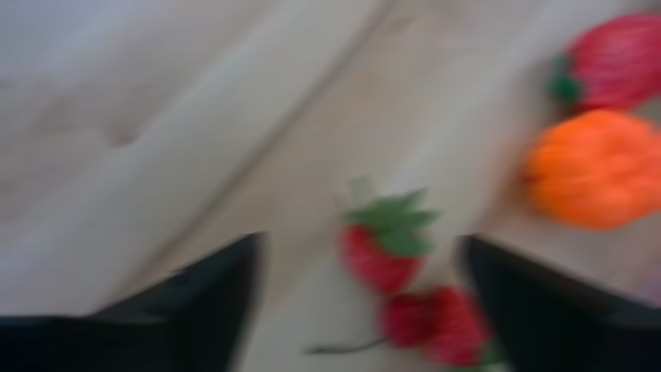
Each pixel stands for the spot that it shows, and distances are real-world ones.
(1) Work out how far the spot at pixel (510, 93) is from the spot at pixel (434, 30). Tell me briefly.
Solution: The distance is about 5.0 cm.
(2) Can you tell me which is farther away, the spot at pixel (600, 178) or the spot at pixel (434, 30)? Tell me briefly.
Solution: The spot at pixel (434, 30) is further.
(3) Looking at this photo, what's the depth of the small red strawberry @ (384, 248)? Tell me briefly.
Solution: That's 12.5 cm.
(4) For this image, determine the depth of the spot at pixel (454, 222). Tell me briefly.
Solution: That's 15.7 cm.
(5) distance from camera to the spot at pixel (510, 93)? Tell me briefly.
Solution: Roughly 16.7 cm.
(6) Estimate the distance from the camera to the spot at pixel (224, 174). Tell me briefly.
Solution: Close to 13.8 cm.
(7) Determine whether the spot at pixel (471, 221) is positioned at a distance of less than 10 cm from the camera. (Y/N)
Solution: N.
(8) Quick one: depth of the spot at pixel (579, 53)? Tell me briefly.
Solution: Looks like 15.0 cm.
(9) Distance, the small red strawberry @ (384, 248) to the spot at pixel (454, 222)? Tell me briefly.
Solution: They're about 5.1 cm apart.
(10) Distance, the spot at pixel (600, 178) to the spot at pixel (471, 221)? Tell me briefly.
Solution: Estimated: 5.3 cm.
